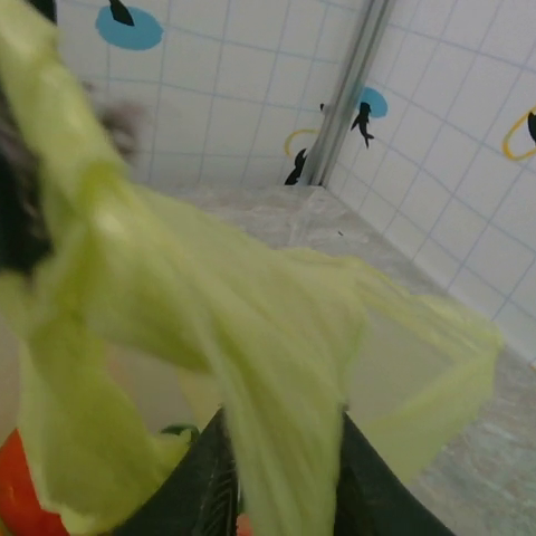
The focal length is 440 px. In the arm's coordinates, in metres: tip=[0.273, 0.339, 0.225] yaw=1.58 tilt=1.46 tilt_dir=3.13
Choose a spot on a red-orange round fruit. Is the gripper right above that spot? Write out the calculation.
Red-orange round fruit: at (17, 505)
Where the gripper would land: below the image
Offset right in the image ≈ -0.099 m
Offset up in the image ≈ 0.063 m
Image right, in the arm's axes = (cos(yaw), sin(yaw)) = (cos(1.58), sin(1.58)) = (-0.009, 1.000)
Image up, in the arm's axes = (-sin(yaw), cos(yaw)) = (-1.000, -0.009)
Move = offset right × image right + offset up × image up = -0.099 × (-0.009, 1.000) + 0.063 × (-1.000, -0.009) = (-0.062, -0.100) m
Target = tip + move = (0.273, 0.339) + (-0.062, -0.100) = (0.211, 0.239) m
Length of the move = √((-0.062)² + (-0.100)²) = 0.118 m
Lined up (within 0.02 m)? 0.118 ≥ 0.02, so no
